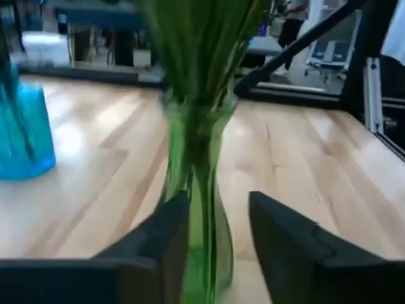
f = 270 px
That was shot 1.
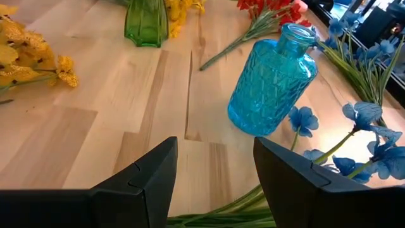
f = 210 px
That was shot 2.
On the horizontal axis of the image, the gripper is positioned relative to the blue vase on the left.
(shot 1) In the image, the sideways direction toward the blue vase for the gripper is left.
